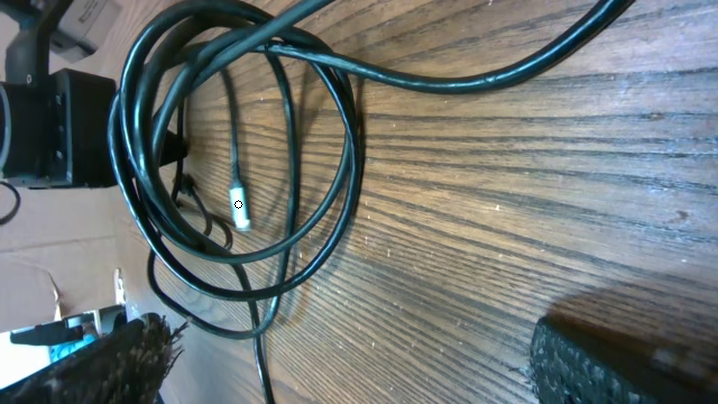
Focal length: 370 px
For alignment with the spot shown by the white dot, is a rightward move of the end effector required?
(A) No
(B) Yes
(A) No
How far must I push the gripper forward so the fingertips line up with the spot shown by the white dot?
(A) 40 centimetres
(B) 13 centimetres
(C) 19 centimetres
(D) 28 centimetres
(B) 13 centimetres
